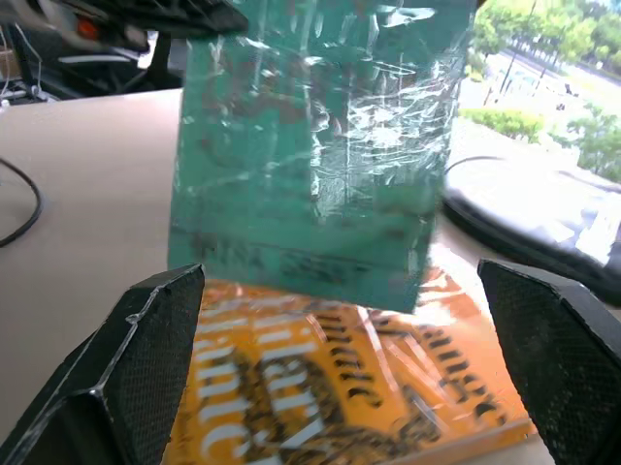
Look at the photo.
camera-nearest of the spot at pixel (100, 16) and the spot at pixel (147, 348) ... the spot at pixel (147, 348)
depth order the spot at pixel (234, 33) vs the spot at pixel (523, 226) - farther ... the spot at pixel (523, 226)
distance from camera to the spot at pixel (375, 81) ... 194 mm
the spot at pixel (402, 86) distance from lens ... 193 mm
depth of the spot at pixel (406, 89) ... 193 mm
